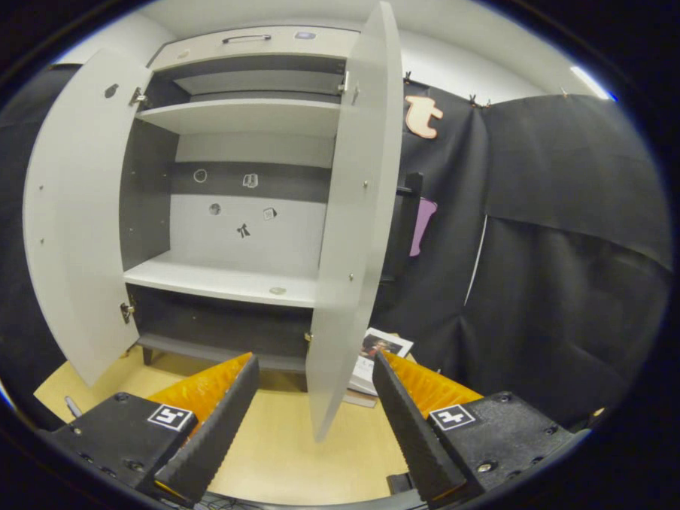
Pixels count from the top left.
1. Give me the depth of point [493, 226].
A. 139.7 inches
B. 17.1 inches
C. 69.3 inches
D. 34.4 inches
D. 34.4 inches
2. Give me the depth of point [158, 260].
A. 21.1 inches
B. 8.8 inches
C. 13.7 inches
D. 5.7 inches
A. 21.1 inches
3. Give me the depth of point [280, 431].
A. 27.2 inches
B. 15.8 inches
B. 15.8 inches
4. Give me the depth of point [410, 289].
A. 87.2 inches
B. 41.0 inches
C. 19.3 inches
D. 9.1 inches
B. 41.0 inches
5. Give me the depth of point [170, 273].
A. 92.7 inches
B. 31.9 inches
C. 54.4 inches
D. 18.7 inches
D. 18.7 inches
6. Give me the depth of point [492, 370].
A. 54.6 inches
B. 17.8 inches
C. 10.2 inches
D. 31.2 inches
D. 31.2 inches
